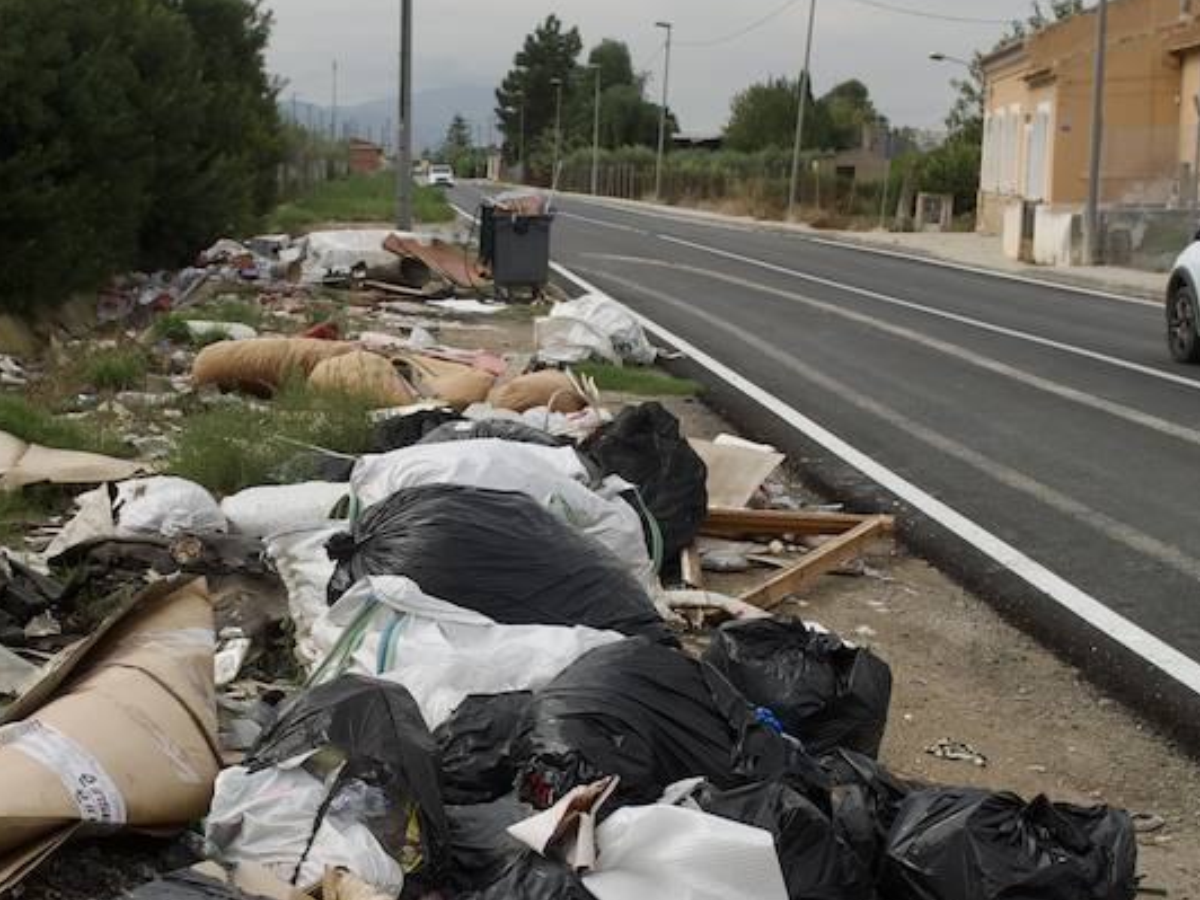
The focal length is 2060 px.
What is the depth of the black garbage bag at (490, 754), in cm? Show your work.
Edges: (482, 694), (482, 804)
Real size ~ 25.7 cm
Size in pixels = 804 - 694 = 110 px
Distance from the camera = focal length * real size / size in pixels = 2060 * 25.7 / 110 = 481.3 cm
